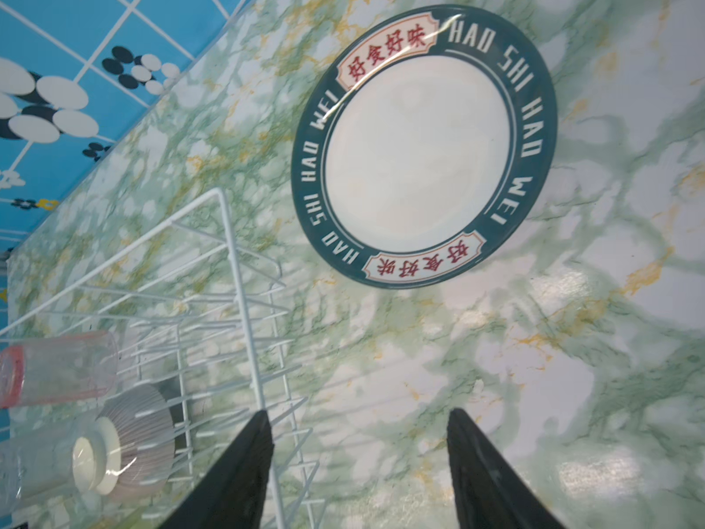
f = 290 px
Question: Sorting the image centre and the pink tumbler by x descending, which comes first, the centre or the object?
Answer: The centre.

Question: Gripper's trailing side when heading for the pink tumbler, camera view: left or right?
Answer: Right.

